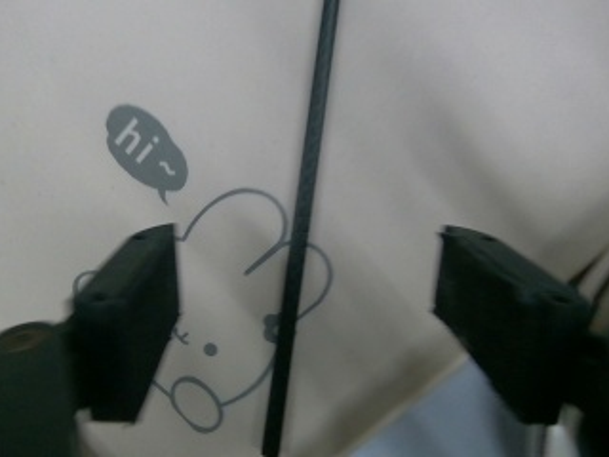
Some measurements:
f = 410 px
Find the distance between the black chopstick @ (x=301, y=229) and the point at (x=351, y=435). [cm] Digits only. 7.2
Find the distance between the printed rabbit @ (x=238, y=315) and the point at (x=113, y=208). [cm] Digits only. 5.4
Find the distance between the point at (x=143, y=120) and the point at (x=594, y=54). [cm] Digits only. 14.4
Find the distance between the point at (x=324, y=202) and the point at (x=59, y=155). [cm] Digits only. 8.7
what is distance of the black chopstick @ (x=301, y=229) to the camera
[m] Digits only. 0.135
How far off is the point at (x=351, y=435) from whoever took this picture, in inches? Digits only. 5.6
